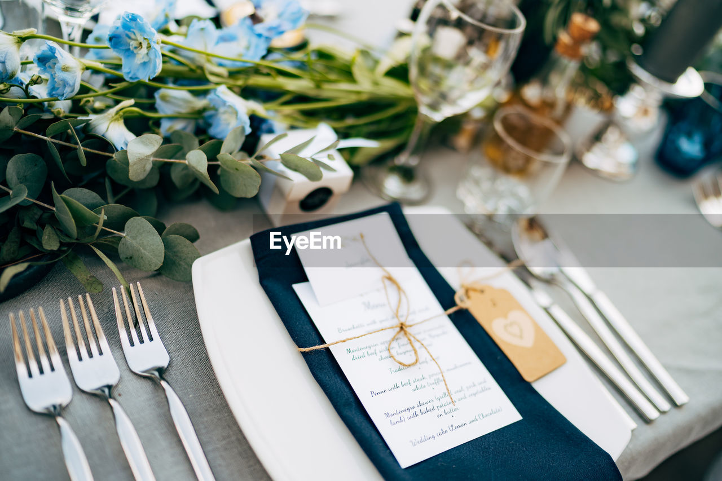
Depth-wise, the brown twine or the silver spoon: which comes first? Reply in plain English. The brown twine sits closer.
Can you tell me which is farther away, the surface at (334, 299) or the clear drinking glass @ (515, 164)? Reply in plain English. I'd go with the clear drinking glass @ (515, 164).
Depth to the silver knife @ (589, 349), please. I need it in centimeters. Roughly is fine. Reply in plain English. Around 40 centimeters.
Compute the norm of the vector from the silver knife @ (589, 349) to the white paper menu @ (391, 381). I need it in centimeters. Roughly is fine. Reply in plain English. approx 17 centimeters
If I drew a straight line from the clear drinking glass @ (515, 164) to the brown twine @ (406, 326), how long would it be? I need it in centimeters. Roughly is fine. Reply in plain English. approx 20 centimeters
